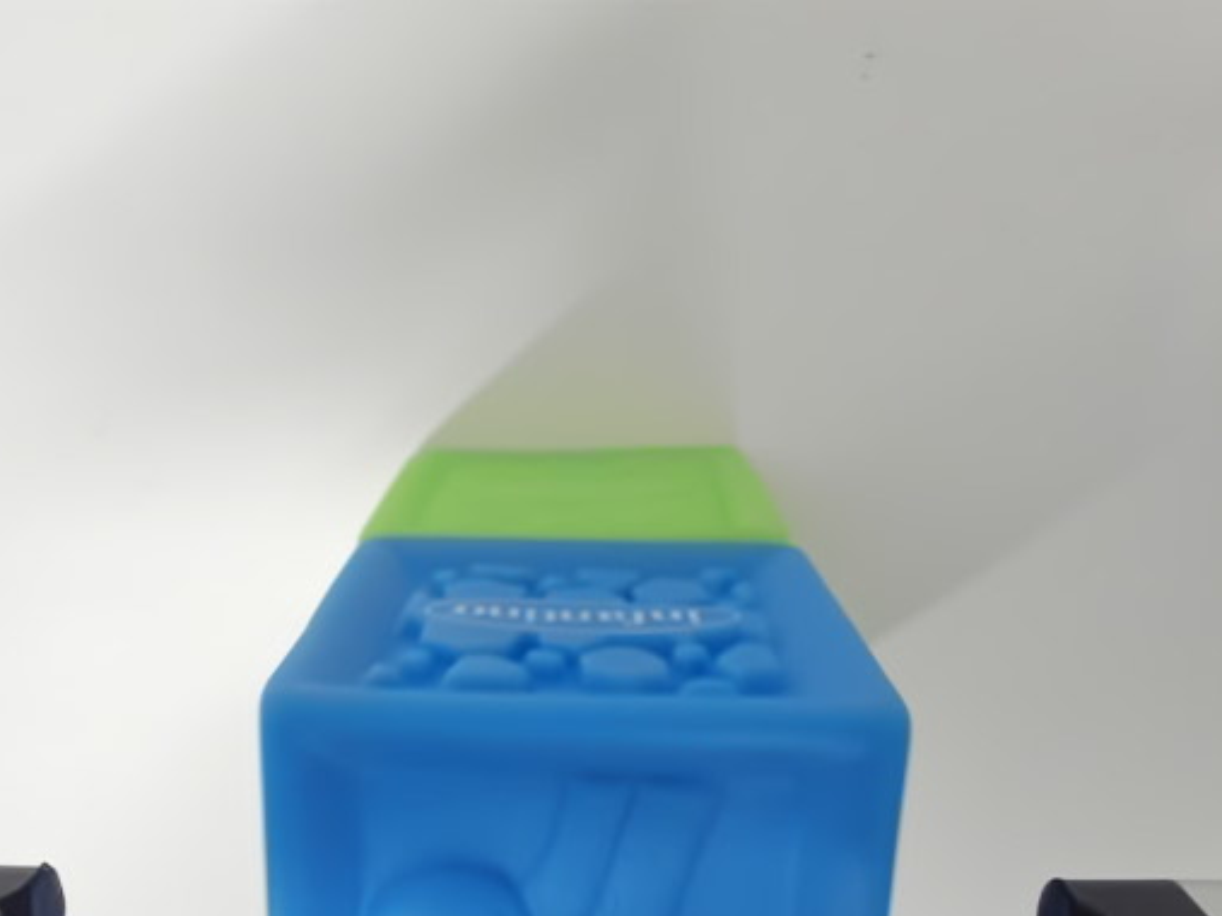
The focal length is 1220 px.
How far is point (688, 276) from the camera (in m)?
0.192
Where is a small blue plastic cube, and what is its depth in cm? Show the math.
Location: (586, 782)
Edges: (268, 848), (893, 848)
Size in pixels = 893 − 268 = 625 px
Actual size ≈ 5.2 cm
Depth = focal length × actual size ÷ size in pixels = 1220 × 5.2 ÷ 625 = 10.2 cm
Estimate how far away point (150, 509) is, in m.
0.204
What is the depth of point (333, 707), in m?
0.100
